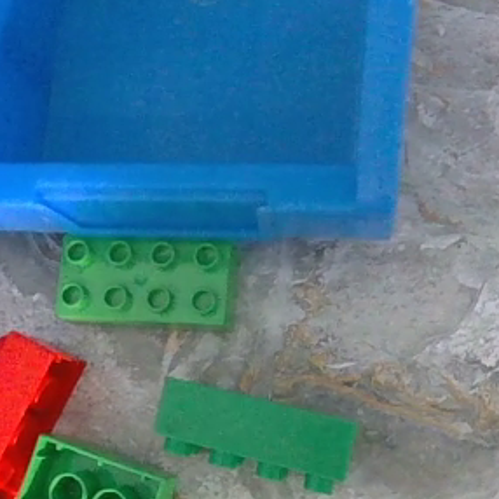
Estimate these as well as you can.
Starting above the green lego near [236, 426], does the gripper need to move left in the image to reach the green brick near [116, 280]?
yes

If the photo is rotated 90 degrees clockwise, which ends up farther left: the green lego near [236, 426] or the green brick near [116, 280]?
the green lego

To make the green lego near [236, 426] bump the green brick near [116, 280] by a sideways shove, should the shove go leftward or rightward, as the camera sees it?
leftward

